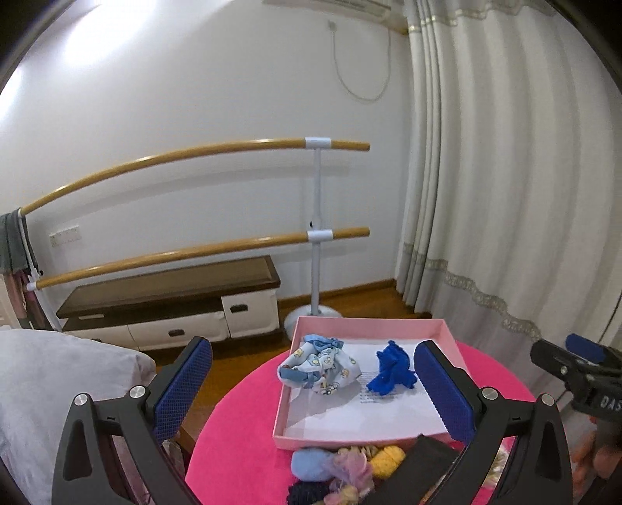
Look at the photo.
Which is closest to the camera between the spot at (280, 370) and the spot at (137, 104)?
the spot at (280, 370)

Say the depth of the spot at (379, 184). Roughly is fine.
1549mm

What's the z-distance of the spot at (430, 162) from the camera? Roughly is fine.
1178mm

Could you estimate how far the spot at (346, 398) is from the camera? Roughly is fine.
323mm

What distance separates the spot at (231, 280) from the spot at (137, 104)? Roughly is fine.
1167mm

Range to the spot at (231, 280)? Roughly is fine.
1212mm

How far into the scene is the spot at (234, 346), counting from the camera? Roughly is fine.
1410mm

Compute the norm of the vector from the spot at (346, 398) to the spot at (379, 184). Roughly is fine.
1517mm

